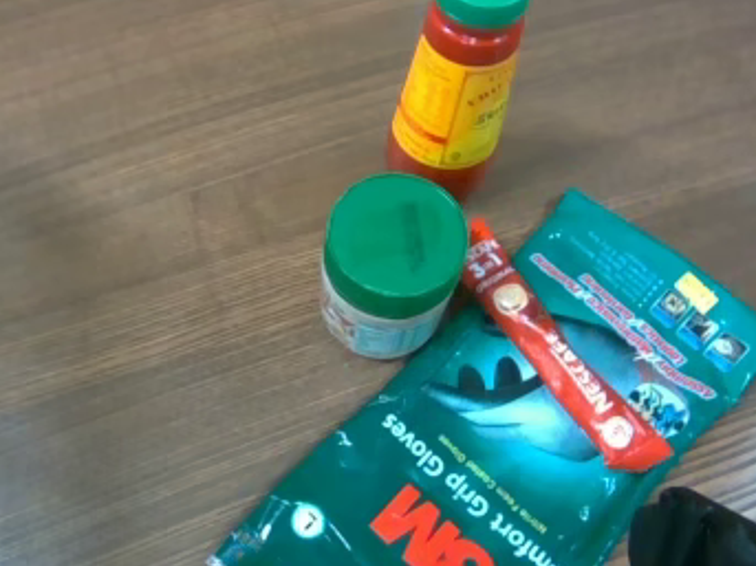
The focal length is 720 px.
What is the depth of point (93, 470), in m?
0.361
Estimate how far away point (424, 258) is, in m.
0.321
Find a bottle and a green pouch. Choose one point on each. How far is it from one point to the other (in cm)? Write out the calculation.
Bottle: pixel (448, 120), depth ≈ 35.8 cm
Green pouch: pixel (419, 553), depth ≈ 32.6 cm
Offset across the image ≈ 20.6 cm
Depth offset = 35.8 - 32.6 = 3.2 cm
Total distance = sqrt(offset across the image^2 + depth offset^2) = sqrt(20.6^2 + 3.2^2) = 20.8 cm
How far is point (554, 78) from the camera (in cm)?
47.8
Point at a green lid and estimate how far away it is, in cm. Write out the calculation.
Pixel: (393, 247)
Opposite edges: (395, 175), (395, 318)
Apparent size = 318 - 175 = 143 px
True size ≈ 6.8 cm
Distance = focal length * true size / apparent size = 720 * 6.8 / 143 = 34.2 cm
